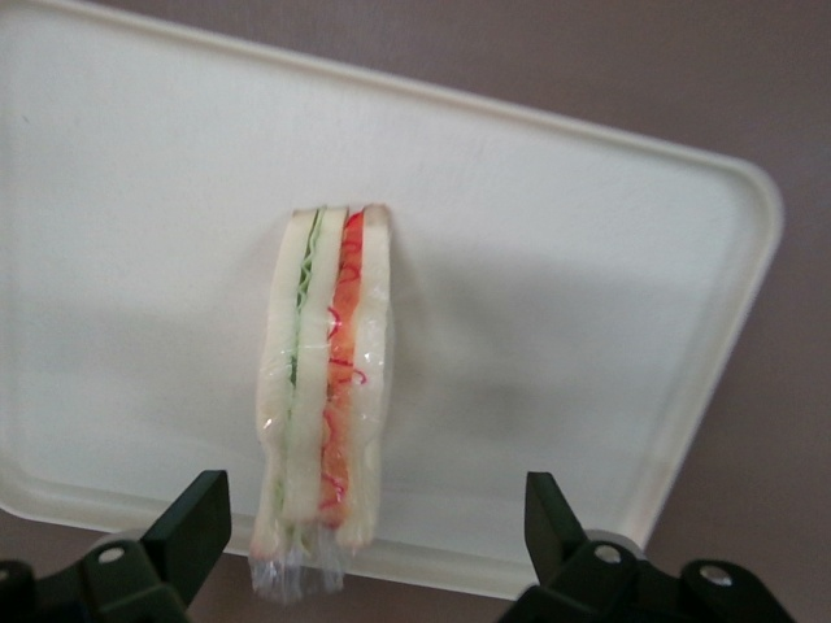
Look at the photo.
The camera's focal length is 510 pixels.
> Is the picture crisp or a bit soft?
A bit soft and slightly blurry.
> How far to go forward till I'm level with the tray @ (x=558, y=286) in inches? A rough figure will do. Tell me briefly.
That'd be 4 inches.
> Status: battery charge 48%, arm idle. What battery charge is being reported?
The battery charge is reported as 48%.
> Sideways distance, fingertips to the tray @ (x=558, y=286) in inches? A rough figure will do. Tell me briefly.
From here, 3 inches right.
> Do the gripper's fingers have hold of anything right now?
No, the black fingers are open and there is nothing between them.
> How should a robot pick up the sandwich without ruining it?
Grip it gently across its sides, since soft bread squashes easily.
